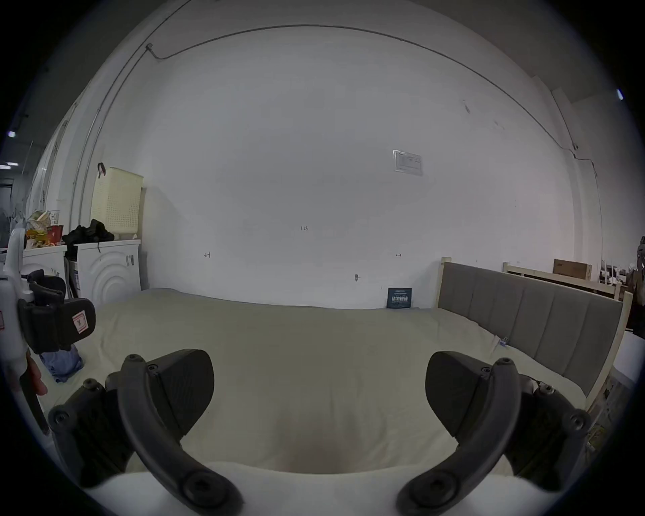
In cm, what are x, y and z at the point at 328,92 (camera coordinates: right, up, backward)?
(4.2, 121.0, -104.5)

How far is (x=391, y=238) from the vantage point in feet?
3.767

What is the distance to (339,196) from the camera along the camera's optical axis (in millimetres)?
1116

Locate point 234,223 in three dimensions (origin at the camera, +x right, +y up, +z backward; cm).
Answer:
(-55.5, 21.7, -110.6)

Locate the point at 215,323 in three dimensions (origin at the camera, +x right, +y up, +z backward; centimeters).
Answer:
(-47.7, -28.8, -73.7)

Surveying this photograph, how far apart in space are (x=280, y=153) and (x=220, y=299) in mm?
1012

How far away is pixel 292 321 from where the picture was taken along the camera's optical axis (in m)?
0.860

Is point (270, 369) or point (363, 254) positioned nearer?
point (270, 369)

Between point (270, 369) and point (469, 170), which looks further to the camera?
point (469, 170)

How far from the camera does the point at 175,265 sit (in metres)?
1.110

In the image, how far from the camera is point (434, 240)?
1157 mm

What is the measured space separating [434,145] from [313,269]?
4.157 ft

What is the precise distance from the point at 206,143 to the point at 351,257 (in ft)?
4.275

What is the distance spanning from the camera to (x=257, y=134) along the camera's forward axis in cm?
106.4

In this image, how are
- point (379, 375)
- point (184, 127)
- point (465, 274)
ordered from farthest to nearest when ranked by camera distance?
1. point (184, 127)
2. point (465, 274)
3. point (379, 375)

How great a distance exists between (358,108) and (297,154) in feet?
1.888

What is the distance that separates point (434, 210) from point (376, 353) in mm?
1036

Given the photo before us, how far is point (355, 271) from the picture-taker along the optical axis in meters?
1.157

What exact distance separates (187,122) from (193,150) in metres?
0.325

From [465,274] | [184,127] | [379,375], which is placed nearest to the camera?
[379,375]

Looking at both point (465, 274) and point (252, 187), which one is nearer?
point (465, 274)

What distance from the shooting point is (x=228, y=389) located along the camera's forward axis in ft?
1.220

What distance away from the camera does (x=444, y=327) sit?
2.521 ft
